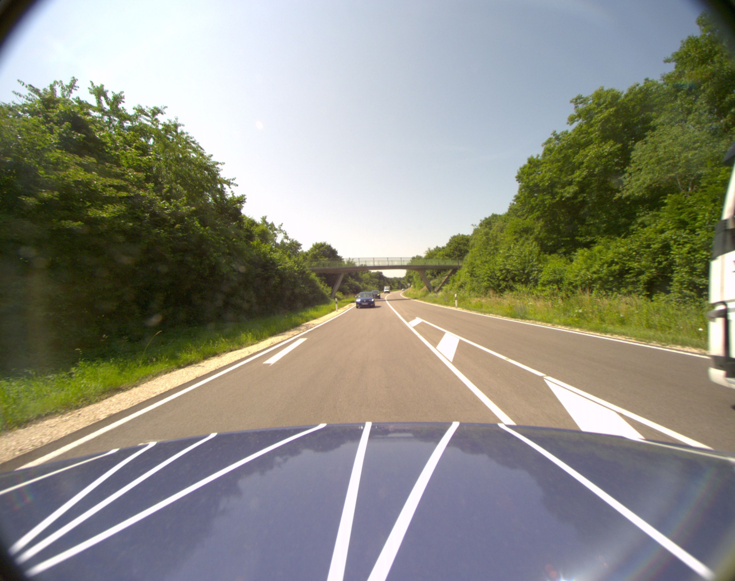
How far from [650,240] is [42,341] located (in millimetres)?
22689

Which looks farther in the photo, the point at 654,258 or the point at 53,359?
the point at 654,258

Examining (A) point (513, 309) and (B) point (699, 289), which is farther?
(A) point (513, 309)

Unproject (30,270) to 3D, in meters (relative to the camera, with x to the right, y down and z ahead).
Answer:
(-8.61, -0.59, 6.56)

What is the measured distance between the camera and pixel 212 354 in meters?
7.14

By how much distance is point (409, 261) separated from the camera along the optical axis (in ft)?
142

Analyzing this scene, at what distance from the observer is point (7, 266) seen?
6160 mm

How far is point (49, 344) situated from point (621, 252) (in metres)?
22.1

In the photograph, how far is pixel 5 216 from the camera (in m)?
6.26

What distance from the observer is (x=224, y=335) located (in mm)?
9597

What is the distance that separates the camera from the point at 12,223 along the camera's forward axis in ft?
19.6

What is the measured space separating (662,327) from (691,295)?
3.14 metres

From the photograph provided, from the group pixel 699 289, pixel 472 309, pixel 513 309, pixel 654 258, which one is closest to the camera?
pixel 699 289

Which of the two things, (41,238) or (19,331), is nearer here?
(41,238)

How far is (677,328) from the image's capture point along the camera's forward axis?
795 centimetres

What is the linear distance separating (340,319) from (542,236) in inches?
1103

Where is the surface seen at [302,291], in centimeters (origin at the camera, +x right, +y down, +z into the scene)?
(-678, -18, 2651)

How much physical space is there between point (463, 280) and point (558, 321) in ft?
73.1

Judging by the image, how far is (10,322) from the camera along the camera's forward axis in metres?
5.86

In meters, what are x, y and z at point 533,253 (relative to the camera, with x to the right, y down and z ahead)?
(12.50, -3.02, 19.64)

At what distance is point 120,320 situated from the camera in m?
9.41

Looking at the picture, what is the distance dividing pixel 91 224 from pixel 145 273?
321 cm

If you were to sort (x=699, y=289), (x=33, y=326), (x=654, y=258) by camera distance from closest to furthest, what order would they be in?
(x=33, y=326), (x=699, y=289), (x=654, y=258)
